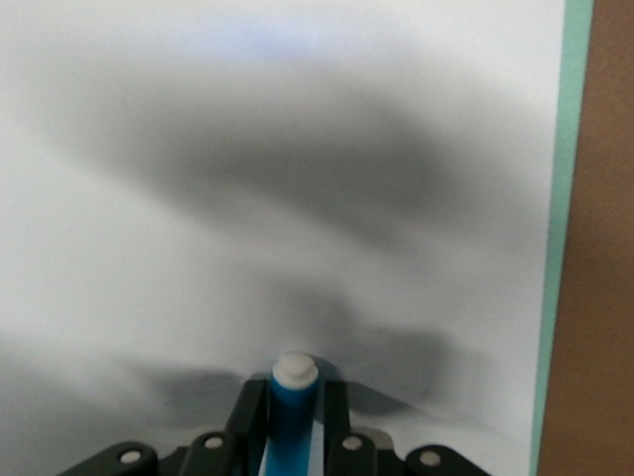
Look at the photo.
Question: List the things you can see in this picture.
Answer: Black gripper fingers, blue pen-like object, white surface, green strip, brown surface, shadows

Question: Which is nearer to us in this shot, the spot at pixel (81,371) or the spot at pixel (594,242)? Answer in JSON.
Answer: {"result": "spot at pixel (594,242)"}

Question: Say the depth of the blue marker at (290,444). I need it in m. Round it. Answer in JSON.
Answer: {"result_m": 0.15}

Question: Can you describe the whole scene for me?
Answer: A black gripper at the bottom of the view has a blue, pen-like object with a pale rounded tip between its fingers. Behind it is a plain white surface with soft grey shadows across it. A green strip runs along the right edge of the white area, with a brown surface beyond it.

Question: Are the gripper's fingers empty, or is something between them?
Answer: Something is between them

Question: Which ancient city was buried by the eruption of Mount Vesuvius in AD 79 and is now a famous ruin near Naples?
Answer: Pompeii was buried by that eruption, and its ruins can still be visited today.

